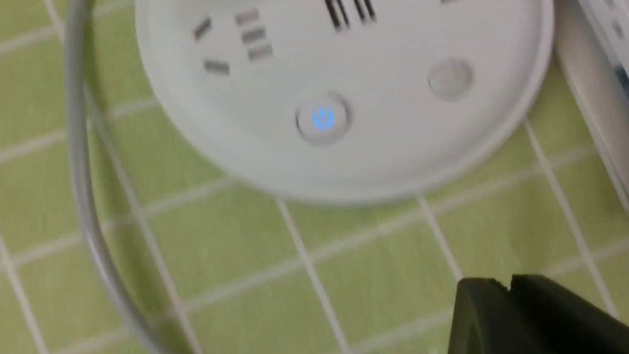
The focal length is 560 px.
Question: If I'm looking through this camera, how far away is the surface at (307, 23)? Use a full sentence.
Answer: The picture puts the surface at (307, 23) at a depth of 6.8 in.

Question: Is it the surface at (251, 246) or the surface at (219, 11) that's closer to the camera? Use a full sentence.
Answer: Of the two, the surface at (251, 246) and the surface at (219, 11), the one nearest the camera is the surface at (219, 11).

Question: Give me the range from the camera to the surface at (305, 309). Use a full sentence.
Answer: The distance between the lens and the surface at (305, 309) is 7.8 in.

